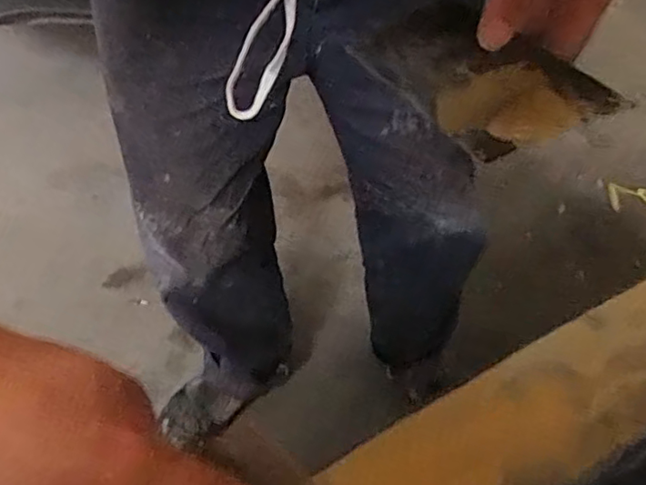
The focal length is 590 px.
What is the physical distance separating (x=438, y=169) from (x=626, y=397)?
38.8cm

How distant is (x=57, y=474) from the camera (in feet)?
0.631

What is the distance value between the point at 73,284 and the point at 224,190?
2.140 feet

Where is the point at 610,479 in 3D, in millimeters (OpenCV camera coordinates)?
(131, 108, 271)

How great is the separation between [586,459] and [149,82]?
46.3 cm

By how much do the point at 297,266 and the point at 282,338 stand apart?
0.331 metres

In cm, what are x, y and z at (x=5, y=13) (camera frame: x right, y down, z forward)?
(-63.8, -46.1, 117.6)

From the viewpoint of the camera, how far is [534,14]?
30.3cm

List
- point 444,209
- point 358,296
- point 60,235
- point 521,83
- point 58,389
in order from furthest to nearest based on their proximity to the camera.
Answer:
point 60,235, point 358,296, point 444,209, point 521,83, point 58,389

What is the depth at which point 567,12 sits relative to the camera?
0.302 meters

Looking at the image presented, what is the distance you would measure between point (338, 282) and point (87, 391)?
3.147 feet

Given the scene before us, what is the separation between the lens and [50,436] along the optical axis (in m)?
0.198

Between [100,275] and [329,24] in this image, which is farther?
[100,275]

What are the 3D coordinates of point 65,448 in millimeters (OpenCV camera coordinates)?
(-86, 69, 196)

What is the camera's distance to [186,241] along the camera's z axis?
653mm

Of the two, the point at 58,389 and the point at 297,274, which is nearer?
the point at 58,389

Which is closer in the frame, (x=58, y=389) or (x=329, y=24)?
(x=58, y=389)

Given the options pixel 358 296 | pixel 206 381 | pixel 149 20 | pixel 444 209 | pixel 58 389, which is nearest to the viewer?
pixel 58 389

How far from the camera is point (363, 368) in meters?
1.036

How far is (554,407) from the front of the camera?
31.1 centimetres

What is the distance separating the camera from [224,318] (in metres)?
0.776

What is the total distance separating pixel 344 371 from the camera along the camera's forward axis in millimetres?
1045

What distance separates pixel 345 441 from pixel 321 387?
4.47 inches
